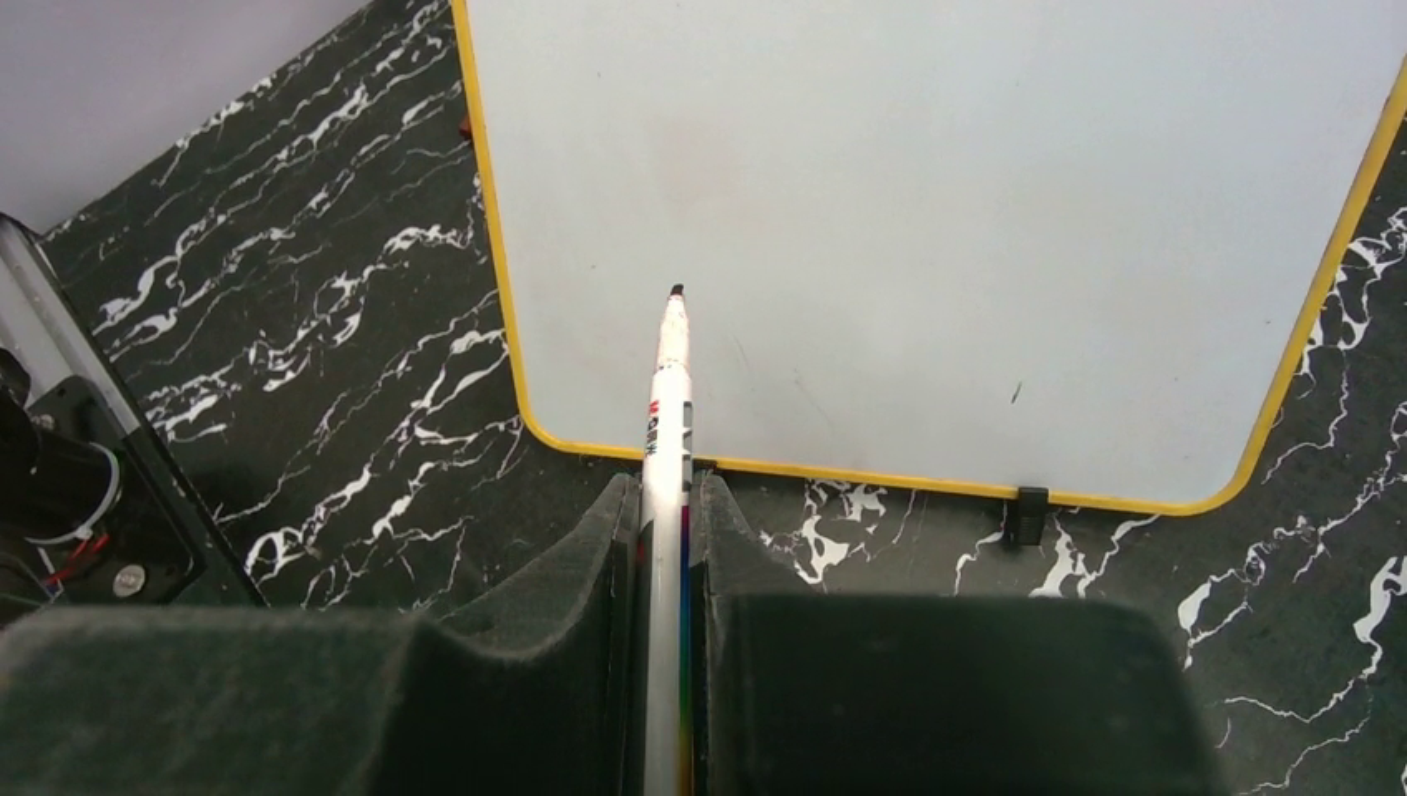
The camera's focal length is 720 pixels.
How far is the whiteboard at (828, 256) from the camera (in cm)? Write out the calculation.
True size ≈ 34.6 cm
Edges: (495, 256), (1338, 256)
Size in the image = 1338 - 495 = 843 px
Distance from the camera = focal length · true size / size in the image = 720 · 34.6 / 843 = 29.6 cm
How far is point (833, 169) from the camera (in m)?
0.294
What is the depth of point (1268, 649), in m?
0.327
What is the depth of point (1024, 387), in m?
0.309
